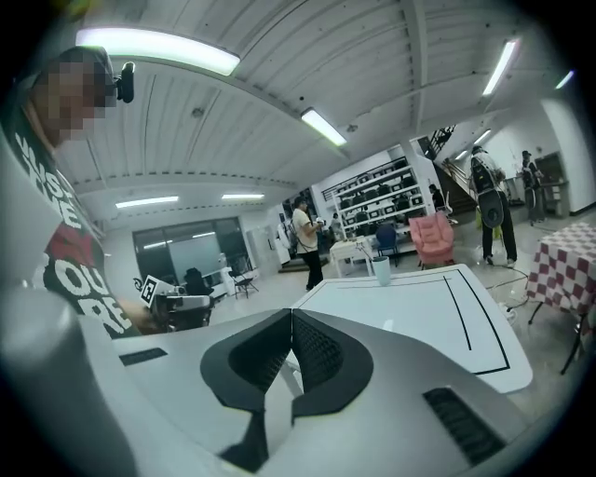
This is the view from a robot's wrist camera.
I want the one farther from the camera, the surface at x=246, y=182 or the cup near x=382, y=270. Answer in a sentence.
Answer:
It's the surface at x=246, y=182.
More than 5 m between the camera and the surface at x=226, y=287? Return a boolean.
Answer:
false
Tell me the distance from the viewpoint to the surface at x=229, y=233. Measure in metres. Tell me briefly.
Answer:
4.89 m or so.
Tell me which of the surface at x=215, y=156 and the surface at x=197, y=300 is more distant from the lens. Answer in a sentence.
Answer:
That would be the surface at x=215, y=156.
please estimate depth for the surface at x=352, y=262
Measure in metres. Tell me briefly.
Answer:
3.44 m.
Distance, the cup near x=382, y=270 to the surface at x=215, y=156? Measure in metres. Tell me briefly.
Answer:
Estimated: 2.89 m.
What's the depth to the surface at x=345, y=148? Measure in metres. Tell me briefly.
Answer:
Roughly 3.07 m.
